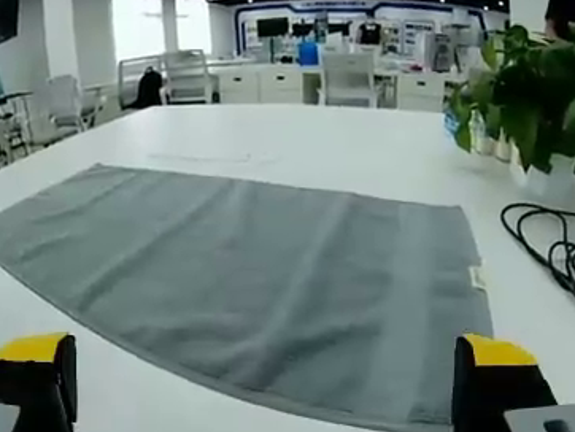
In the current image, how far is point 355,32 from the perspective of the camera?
17.721 feet

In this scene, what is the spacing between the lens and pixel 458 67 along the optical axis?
267.5 centimetres

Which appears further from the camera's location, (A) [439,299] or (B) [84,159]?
(B) [84,159]

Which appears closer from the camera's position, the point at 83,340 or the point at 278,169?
the point at 83,340

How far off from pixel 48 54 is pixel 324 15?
505.9 centimetres

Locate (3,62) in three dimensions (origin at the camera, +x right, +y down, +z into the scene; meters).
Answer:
(-3.894, -2.074, 3.046)

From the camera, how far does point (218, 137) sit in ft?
2.61

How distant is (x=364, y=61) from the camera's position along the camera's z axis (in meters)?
2.55

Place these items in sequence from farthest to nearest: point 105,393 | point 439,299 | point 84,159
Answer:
point 84,159, point 439,299, point 105,393

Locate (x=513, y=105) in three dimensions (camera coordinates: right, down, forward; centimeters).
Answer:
(36.2, -16.4, 42.3)

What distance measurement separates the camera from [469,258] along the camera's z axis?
34.2 cm

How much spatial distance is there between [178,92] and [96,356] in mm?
3100

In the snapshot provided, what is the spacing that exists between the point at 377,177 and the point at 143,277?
0.40m

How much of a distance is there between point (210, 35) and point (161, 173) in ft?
21.43

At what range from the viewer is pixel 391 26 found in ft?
18.22

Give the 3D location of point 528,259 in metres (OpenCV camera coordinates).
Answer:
(0.289, 0.057, 0.326)

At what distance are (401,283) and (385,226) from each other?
11.0cm

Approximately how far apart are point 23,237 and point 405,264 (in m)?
0.51

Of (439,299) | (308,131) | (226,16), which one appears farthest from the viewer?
(226,16)

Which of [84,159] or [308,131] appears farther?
[308,131]

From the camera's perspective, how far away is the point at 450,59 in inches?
113.57

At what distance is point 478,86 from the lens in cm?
50.6

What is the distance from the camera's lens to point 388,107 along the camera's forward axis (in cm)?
267.4
